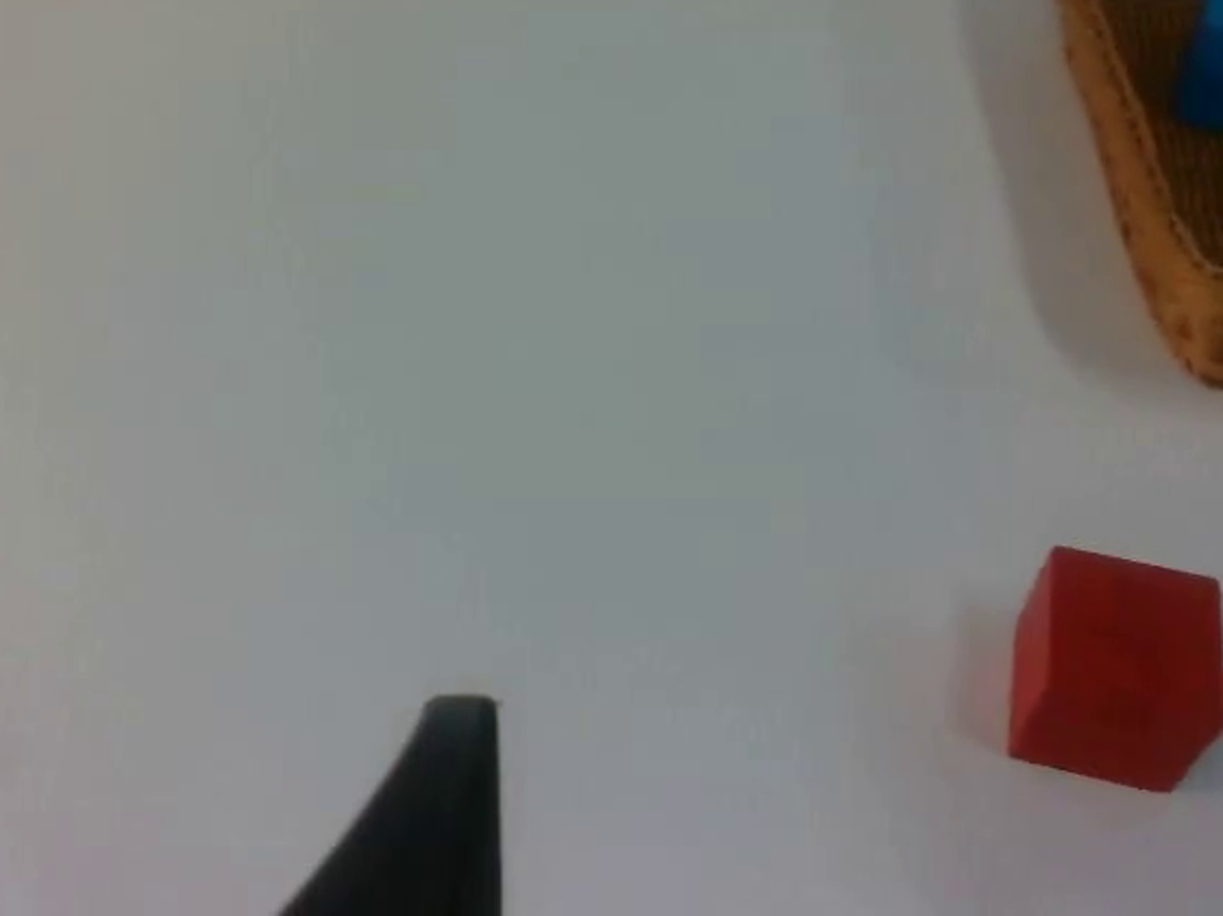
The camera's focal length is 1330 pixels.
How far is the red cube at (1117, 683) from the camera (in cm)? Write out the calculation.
Real size ~ 6.7 cm
Edges: (1097, 778), (1143, 563)
Apparent size = sqrt((1143 - 1097)**2 + (778 - 563)**2) = 220 px
Distance from the camera = focal length * real size / apparent size = 1330 * 6.7 / 220 = 40.5 cm
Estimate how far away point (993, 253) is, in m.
0.564
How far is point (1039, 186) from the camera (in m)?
0.590
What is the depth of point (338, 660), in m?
0.449
